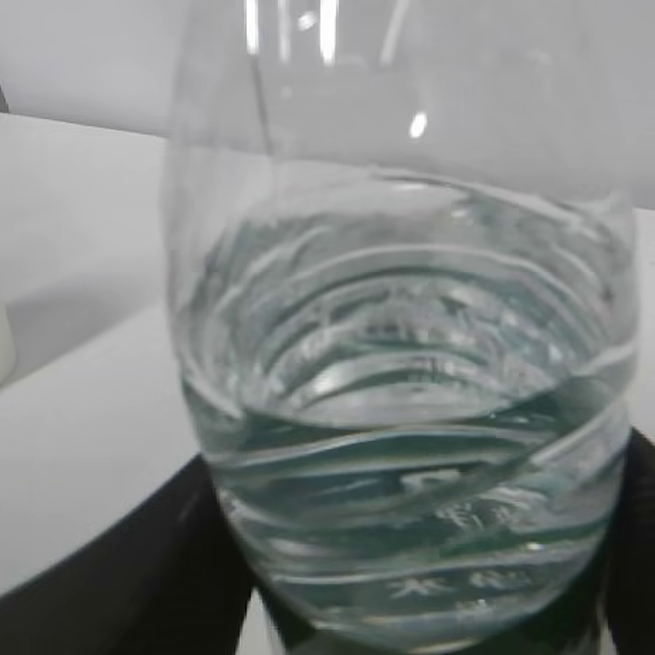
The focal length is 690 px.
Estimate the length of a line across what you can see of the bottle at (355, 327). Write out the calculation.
Real size ≈ 18.7 cm
Opposite edges: (172, 327), (635, 327)
Size in pixels = 635 − 172 = 463 px
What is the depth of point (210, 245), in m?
0.35
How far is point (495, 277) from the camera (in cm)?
29.3
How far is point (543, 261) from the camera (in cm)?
30.2
